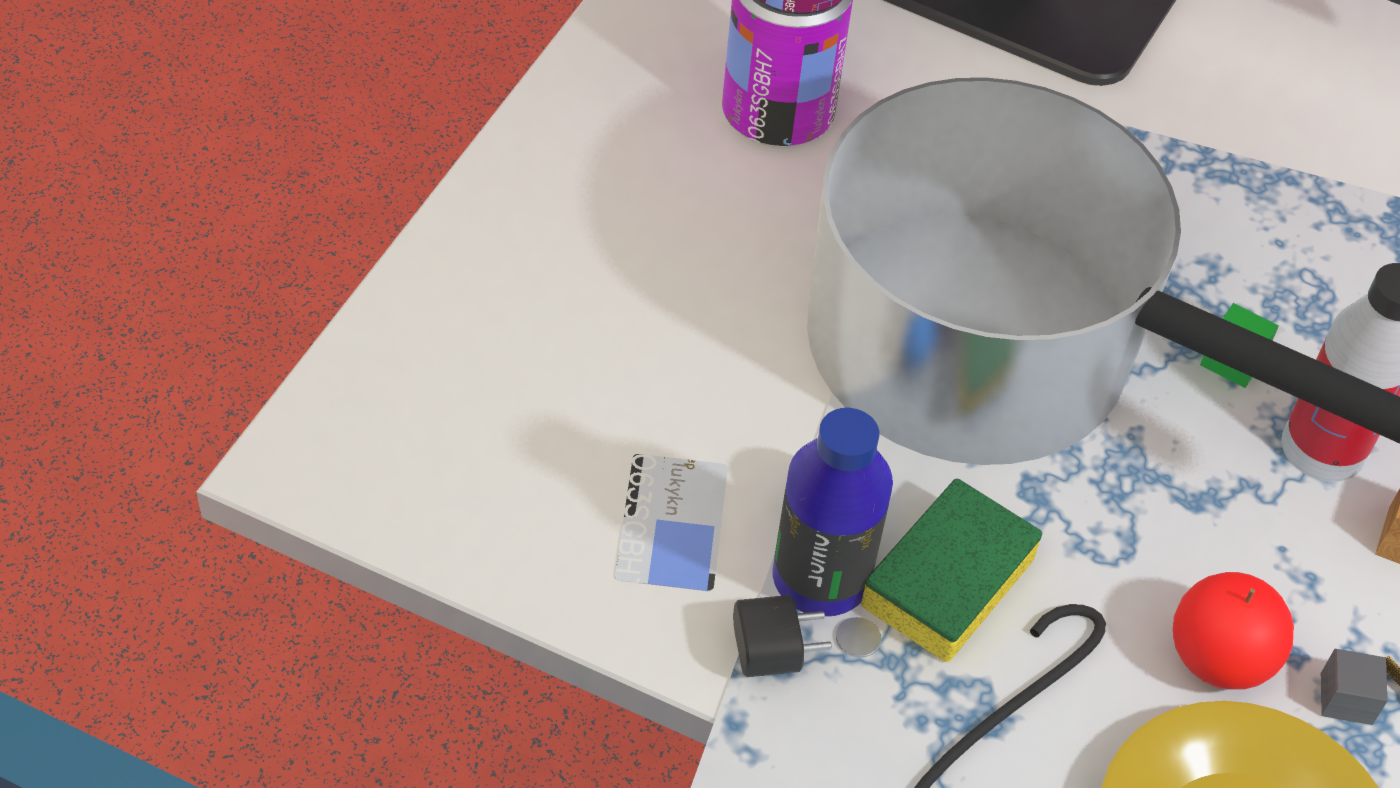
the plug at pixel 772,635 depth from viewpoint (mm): 1090
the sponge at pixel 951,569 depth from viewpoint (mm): 1121
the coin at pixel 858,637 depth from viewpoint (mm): 1121
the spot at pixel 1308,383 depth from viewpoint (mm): 1084
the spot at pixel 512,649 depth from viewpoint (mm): 1128
